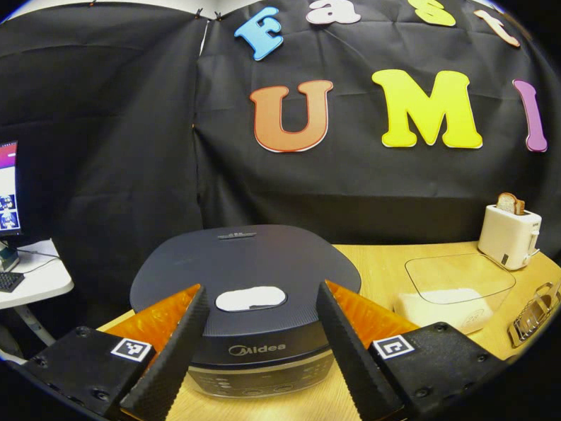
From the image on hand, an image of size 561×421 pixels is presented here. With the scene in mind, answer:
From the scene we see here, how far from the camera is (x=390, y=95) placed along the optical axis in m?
0.544

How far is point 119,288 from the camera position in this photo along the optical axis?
0.692 metres

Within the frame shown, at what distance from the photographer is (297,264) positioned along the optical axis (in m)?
0.206

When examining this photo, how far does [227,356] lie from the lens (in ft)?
0.401

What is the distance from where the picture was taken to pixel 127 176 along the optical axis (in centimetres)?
68.9

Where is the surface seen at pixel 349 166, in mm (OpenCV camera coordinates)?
(212, -148, 652)

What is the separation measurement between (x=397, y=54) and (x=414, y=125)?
11.27 inches

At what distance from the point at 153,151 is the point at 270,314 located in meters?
0.851

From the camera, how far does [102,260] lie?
63.9 centimetres

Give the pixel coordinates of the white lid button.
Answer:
[250, 298]

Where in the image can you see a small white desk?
(42, 281)

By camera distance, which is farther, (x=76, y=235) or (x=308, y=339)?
(x=76, y=235)

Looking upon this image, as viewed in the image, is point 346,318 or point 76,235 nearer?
point 346,318

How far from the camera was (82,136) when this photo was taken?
517 mm

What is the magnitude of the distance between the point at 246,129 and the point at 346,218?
20.00 inches

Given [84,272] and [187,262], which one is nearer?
[187,262]

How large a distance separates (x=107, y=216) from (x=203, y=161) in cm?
45.9

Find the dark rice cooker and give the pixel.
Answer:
(247, 260)

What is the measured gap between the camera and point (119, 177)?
2.184 feet

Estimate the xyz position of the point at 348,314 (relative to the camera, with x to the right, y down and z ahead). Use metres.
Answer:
(0.039, 0.066, 0.111)
